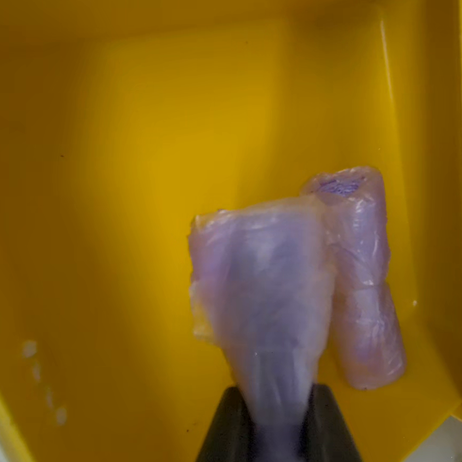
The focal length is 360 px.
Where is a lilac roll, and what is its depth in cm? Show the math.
Position in the image: (351, 191)
Endpoints: (339, 172), (383, 385)
Apparent size = √((383 − 339)² + (385 − 172)²) = 217 px
Physical size ≈ 9.9 cm
Depth = focal length × physical size ÷ apparent size = 360 × 9.9 ÷ 217 = 16.4 cm
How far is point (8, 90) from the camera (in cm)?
11.1
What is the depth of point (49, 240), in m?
0.122
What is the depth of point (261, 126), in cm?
16.1
